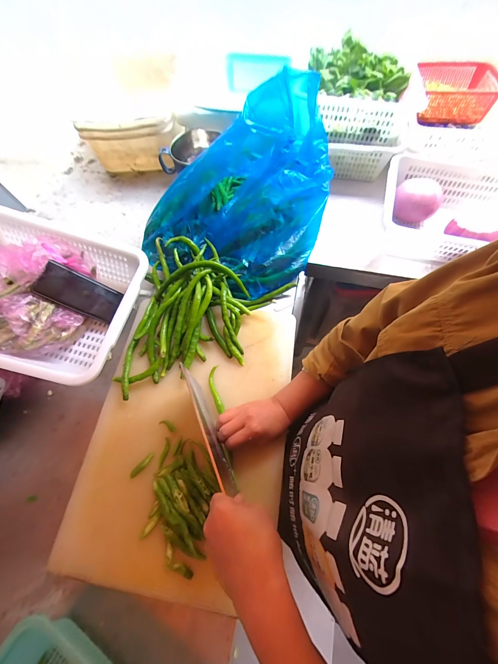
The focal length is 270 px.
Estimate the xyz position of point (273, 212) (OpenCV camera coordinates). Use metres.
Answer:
(0.057, -0.278, 0.639)

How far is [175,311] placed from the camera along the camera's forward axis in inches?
22.22

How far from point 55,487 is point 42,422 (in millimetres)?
129

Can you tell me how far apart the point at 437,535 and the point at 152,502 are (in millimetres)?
427

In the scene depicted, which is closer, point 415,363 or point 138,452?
point 415,363

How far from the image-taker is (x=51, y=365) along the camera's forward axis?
0.546 meters

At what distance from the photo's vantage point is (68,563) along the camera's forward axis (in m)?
0.418

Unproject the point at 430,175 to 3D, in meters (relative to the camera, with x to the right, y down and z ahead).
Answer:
(0.434, -0.376, 0.658)

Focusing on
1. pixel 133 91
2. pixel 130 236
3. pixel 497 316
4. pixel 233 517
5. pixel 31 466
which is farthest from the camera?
pixel 133 91

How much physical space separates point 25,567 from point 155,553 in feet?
0.715

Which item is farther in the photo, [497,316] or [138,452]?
[138,452]

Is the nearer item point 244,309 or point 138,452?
point 138,452

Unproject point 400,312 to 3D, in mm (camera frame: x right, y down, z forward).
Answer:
(180, -24, 326)

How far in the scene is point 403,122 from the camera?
684 mm

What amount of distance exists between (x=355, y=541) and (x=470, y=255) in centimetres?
28.2

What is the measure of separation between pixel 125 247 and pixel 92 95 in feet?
3.411

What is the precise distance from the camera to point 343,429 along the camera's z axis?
277 millimetres

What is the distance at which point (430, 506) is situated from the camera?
17.1 cm

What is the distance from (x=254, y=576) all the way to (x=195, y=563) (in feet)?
0.757

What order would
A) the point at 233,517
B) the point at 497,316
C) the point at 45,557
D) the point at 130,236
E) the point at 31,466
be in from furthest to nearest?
the point at 130,236, the point at 31,466, the point at 45,557, the point at 233,517, the point at 497,316

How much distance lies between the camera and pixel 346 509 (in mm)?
240

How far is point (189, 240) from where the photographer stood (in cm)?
58.9

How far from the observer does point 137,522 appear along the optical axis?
0.435m
